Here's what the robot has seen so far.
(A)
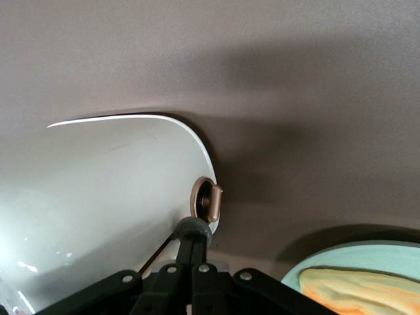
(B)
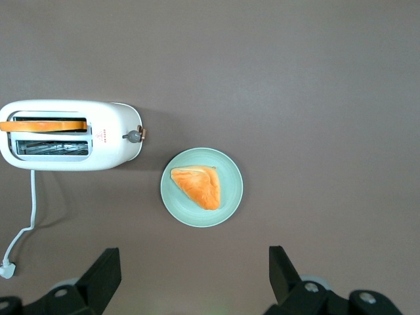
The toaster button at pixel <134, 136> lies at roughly 48.1 cm from the camera.
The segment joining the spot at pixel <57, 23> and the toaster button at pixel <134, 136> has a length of 34.7 cm.
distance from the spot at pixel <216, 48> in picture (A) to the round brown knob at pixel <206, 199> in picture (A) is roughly 11.7 cm
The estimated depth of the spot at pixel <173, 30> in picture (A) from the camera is 20.2 cm.
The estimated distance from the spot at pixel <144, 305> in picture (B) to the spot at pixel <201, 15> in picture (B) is 74.8 cm.
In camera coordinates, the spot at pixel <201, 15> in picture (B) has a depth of 57.7 cm.
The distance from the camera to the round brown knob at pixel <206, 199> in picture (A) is 19.8 cm.
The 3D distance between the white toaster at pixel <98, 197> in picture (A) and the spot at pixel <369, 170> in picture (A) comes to 18.1 cm.
